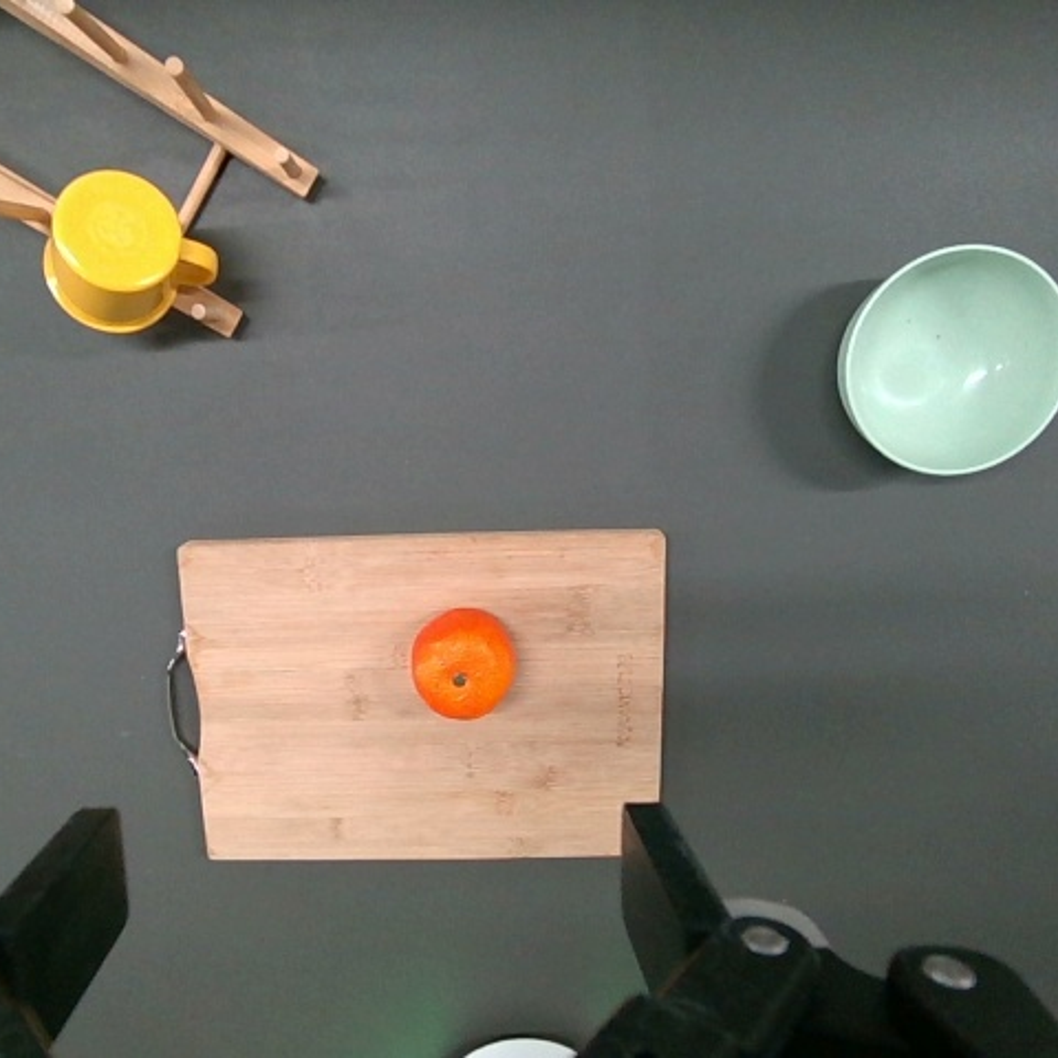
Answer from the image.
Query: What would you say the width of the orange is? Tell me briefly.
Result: Roughly 6.7cm.
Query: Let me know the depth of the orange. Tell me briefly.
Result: Depth: 53.4cm.
